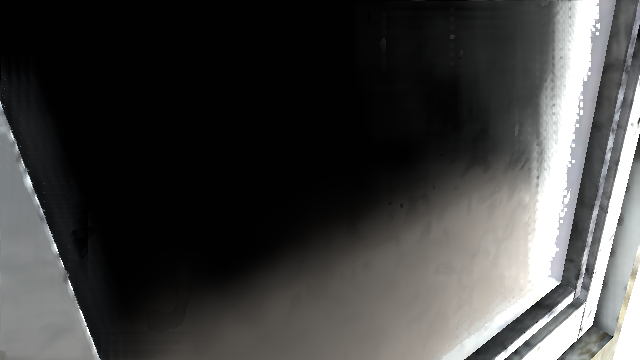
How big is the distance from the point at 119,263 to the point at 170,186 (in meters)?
0.049

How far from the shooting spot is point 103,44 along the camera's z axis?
201mm

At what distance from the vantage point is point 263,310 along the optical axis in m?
0.310

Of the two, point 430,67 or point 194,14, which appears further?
point 430,67

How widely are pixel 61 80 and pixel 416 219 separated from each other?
285mm

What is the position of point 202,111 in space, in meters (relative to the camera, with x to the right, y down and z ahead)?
(-0.064, -0.037, 0.239)

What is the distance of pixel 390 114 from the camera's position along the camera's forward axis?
32.5cm

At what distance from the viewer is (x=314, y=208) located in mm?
309

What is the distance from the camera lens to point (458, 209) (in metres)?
0.418

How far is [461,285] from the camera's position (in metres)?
0.466

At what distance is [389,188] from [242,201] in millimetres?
130

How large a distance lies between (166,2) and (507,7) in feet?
0.938

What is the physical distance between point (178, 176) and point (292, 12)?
0.114 m

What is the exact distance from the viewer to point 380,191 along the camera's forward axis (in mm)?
344

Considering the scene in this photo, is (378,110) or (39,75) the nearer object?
(39,75)

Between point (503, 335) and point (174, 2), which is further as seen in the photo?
point (503, 335)

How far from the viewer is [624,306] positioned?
1194mm

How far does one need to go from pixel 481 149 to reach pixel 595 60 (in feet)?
0.674

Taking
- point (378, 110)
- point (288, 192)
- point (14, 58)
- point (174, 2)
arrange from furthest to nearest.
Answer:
point (378, 110) > point (288, 192) > point (174, 2) > point (14, 58)

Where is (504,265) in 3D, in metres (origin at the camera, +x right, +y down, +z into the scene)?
(0.216, 0.100, 0.512)

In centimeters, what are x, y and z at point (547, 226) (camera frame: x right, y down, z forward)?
(28.5, 5.8, 54.9)

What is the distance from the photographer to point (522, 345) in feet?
1.863

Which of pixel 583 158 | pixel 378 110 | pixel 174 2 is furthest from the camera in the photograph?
pixel 583 158
